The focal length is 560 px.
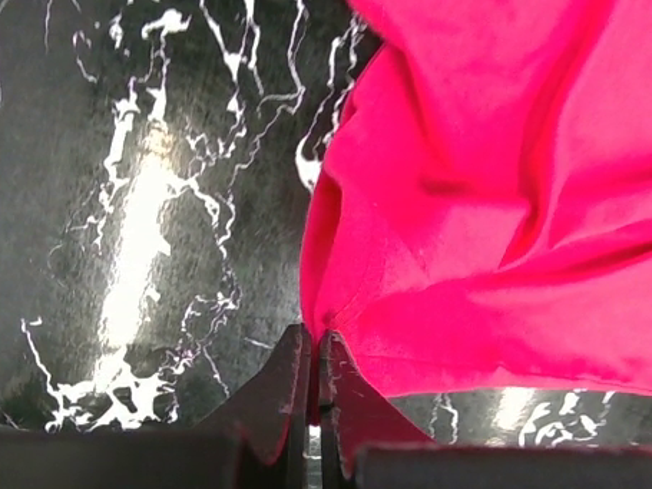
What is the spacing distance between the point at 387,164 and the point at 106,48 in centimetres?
14.6

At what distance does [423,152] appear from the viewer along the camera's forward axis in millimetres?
280

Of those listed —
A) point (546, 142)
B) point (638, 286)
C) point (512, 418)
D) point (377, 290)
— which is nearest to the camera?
point (377, 290)

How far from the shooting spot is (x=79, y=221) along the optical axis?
0.28m

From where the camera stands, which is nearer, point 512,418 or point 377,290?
point 377,290

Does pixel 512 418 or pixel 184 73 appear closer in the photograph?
pixel 184 73

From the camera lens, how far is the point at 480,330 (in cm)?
29.5

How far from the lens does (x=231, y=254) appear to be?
294 millimetres

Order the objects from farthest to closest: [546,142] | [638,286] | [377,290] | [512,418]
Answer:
[512,418] → [638,286] → [546,142] → [377,290]

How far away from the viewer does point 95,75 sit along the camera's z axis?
0.27m

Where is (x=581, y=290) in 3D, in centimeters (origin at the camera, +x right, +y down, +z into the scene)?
(13.7, 2.5, 29.7)

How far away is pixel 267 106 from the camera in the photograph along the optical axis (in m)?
0.28

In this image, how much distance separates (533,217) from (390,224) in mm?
76

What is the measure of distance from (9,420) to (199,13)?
23.7cm

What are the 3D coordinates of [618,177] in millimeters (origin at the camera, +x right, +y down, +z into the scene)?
(155, -36, 297)

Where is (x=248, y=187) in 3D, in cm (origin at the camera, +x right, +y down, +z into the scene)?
(-4.0, -2.9, 28.9)

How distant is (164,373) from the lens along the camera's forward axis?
0.30m

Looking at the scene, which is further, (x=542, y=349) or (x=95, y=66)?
(x=542, y=349)

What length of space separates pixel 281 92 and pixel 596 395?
253 millimetres

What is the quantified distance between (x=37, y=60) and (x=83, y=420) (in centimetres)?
18.8

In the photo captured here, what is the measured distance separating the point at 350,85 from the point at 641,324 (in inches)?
8.29

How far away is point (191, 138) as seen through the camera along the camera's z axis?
282 millimetres

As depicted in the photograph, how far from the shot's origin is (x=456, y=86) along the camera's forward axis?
0.915 ft
